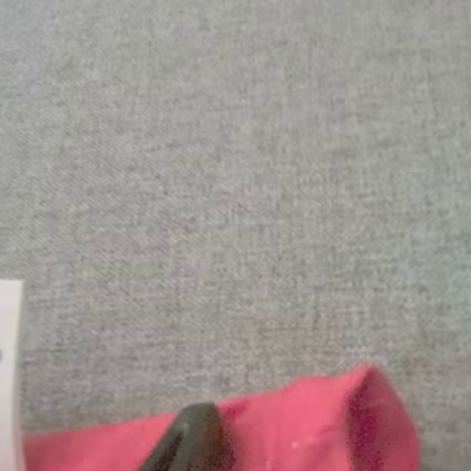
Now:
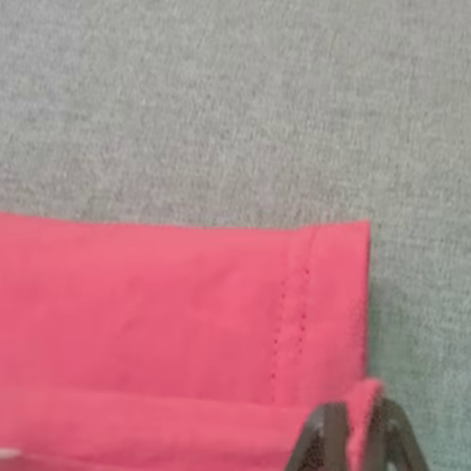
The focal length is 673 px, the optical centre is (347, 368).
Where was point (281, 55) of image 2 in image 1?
[245, 95]
